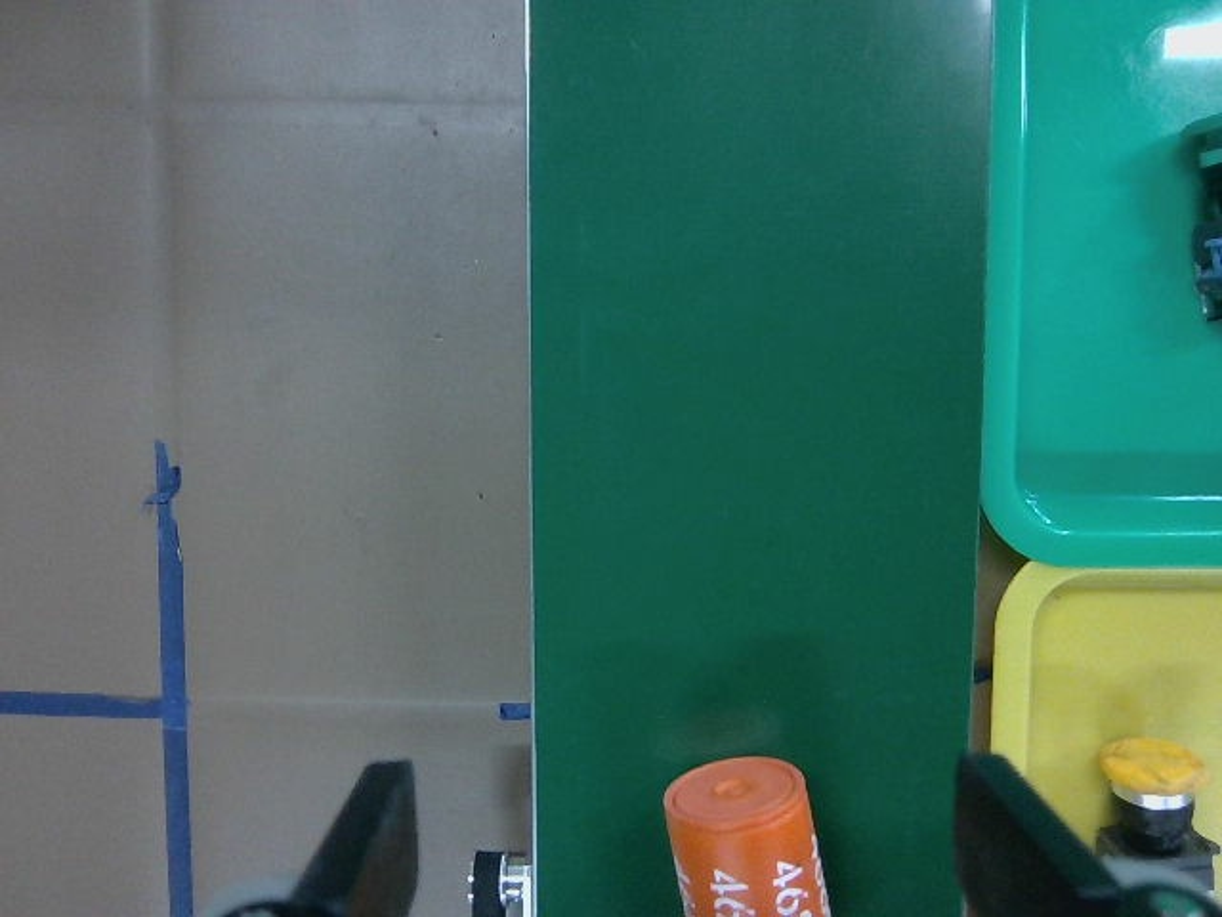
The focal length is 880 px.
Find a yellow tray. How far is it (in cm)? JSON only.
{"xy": [1070, 652], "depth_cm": 36.6}
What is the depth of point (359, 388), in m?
0.360
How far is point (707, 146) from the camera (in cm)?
28.1
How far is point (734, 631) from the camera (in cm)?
29.4
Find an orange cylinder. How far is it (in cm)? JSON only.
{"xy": [743, 841], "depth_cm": 25.6}
